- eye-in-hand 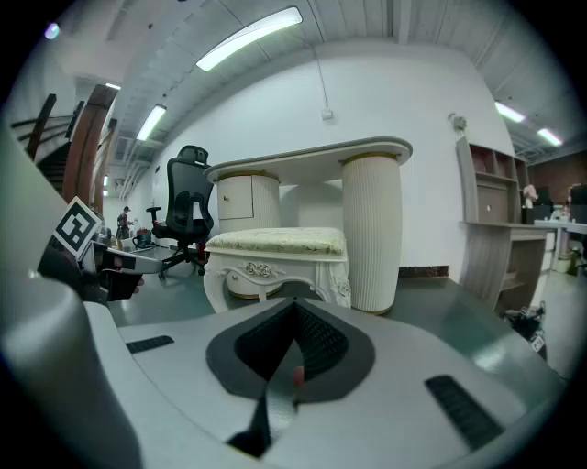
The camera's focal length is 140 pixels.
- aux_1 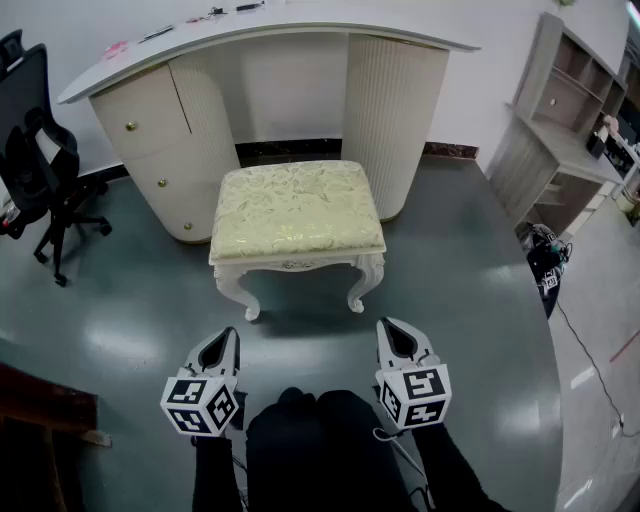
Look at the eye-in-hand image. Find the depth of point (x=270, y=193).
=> 75.7 cm
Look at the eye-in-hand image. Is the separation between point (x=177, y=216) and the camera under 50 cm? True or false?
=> false
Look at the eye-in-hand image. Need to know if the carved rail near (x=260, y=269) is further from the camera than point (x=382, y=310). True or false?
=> false
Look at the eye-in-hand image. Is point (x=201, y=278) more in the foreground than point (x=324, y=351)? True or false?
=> false
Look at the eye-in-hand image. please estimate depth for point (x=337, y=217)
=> 102.7 cm
